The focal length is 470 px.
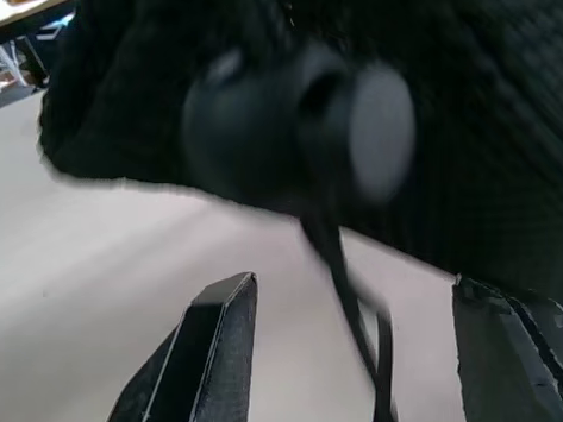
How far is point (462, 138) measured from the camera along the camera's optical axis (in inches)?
2.93

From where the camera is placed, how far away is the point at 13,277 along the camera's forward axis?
0.279m

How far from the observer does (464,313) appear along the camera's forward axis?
0.292 ft

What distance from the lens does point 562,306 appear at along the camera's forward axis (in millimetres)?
80

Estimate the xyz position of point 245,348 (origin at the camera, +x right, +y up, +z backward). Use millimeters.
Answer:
(-7, -27, -89)

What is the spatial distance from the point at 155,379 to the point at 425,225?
2.05 inches

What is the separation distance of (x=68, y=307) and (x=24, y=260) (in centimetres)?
6.4

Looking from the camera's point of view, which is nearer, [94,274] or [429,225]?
[429,225]

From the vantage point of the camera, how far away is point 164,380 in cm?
6.6

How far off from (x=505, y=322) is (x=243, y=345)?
0.046 meters

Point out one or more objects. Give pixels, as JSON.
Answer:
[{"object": "thin cord", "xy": [375, 383]}]

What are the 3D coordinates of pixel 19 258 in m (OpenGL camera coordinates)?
(-0.161, -0.030, -0.291)

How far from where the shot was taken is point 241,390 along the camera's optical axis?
0.082 metres

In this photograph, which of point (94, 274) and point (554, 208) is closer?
point (554, 208)

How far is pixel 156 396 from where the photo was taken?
64 millimetres

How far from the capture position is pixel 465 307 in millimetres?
88
